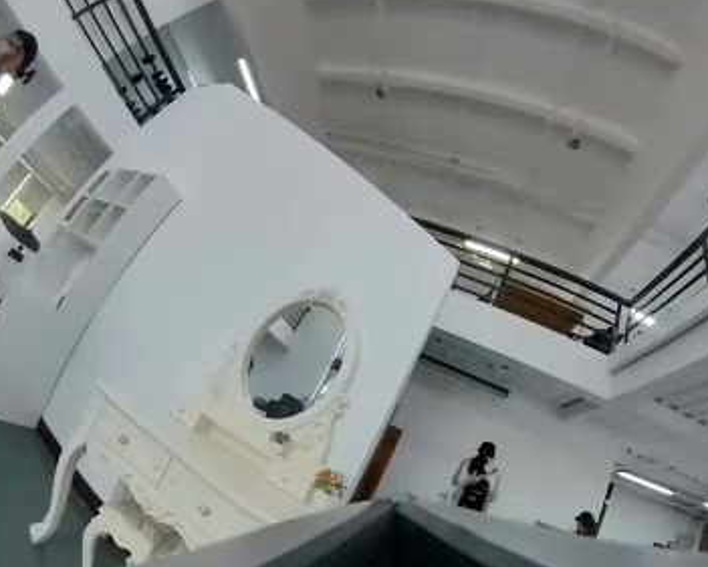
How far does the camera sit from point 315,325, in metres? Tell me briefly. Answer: Maybe 1.44 m.
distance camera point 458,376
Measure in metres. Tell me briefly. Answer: Point 458,376 sits about 3.60 m away.
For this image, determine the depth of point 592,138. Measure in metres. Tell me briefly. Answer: Around 3.76 m.
